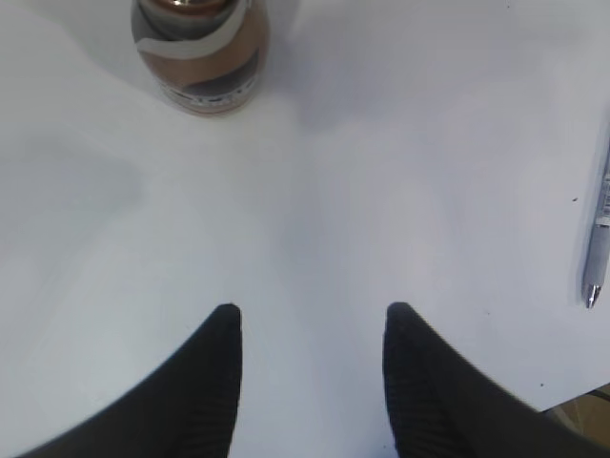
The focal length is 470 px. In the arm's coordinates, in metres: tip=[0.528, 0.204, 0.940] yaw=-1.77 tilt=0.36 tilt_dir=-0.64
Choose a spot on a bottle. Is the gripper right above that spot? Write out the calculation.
Bottle: at (204, 48)
Where the gripper would land: (267, 253)
Error right in the picture ≈ -0.031 m
Error up in the picture ≈ 0.089 m
Picture right, in the arm's axes = (cos(yaw), sin(yaw)) = (cos(-1.77), sin(-1.77)) = (-0.198, -0.980)
Picture up, in the arm's axes = (-sin(yaw), cos(yaw)) = (0.980, -0.198)
Move = error right * picture right + error up * picture up = -0.031 * (-0.198, -0.980) + 0.089 * (0.980, -0.198) = (0.093, 0.013) m
Target = tip + move = (0.528, 0.204) + (0.093, 0.013) = (0.621, 0.217) m
Distance to move = sqrt(0.093^2 + 0.013^2) = 0.094 m
Lined up (within 0.02 m)? 0.094 >= 0.02, so no
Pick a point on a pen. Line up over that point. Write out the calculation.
Pen: at (592, 266)
Where the gripper would land: (267, 253)
Error right in the picture ≈ 0.213 m
Error up in the picture ≈ -0.011 m
Picture right, in the arm's axes = (cos(yaw), sin(yaw)) = (cos(-1.77), sin(-1.77)) = (-0.198, -0.980)
Picture up, in the arm's axes = (-sin(yaw), cos(yaw)) = (0.980, -0.198)
Move = error right * picture right + error up * picture up = 0.213 * (-0.198, -0.980) + (-0.011) * (0.980, -0.198) = (-0.053, -0.207) m
Target = tip + move = (0.528, 0.204) + (-0.053, -0.207) = (0.475, -0.003) m
Distance to move = sqrt((-0.053)^2 + (-0.207)^2) = 0.214 m
Lined up before moving (within 0.02 m)? 0.214 >= 0.02, so no
